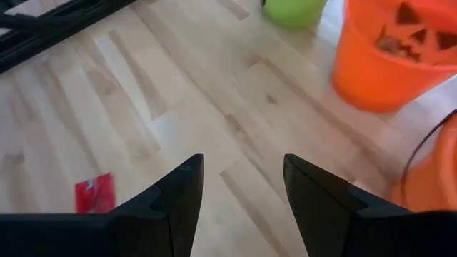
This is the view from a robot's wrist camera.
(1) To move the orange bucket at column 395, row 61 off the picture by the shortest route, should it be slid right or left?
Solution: Right.
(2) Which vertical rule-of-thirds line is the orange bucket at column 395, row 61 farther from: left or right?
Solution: Left.
